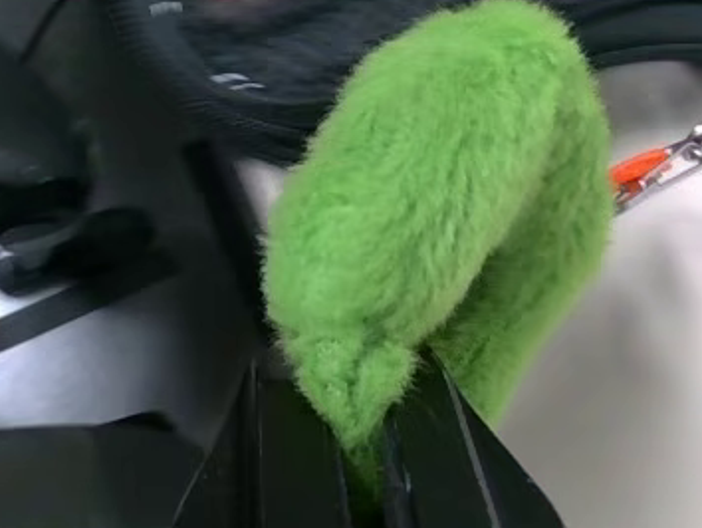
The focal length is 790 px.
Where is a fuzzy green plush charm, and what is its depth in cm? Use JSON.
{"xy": [441, 219], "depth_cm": 7.3}
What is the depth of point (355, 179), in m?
0.074
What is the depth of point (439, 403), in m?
0.077
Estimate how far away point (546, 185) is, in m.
0.085
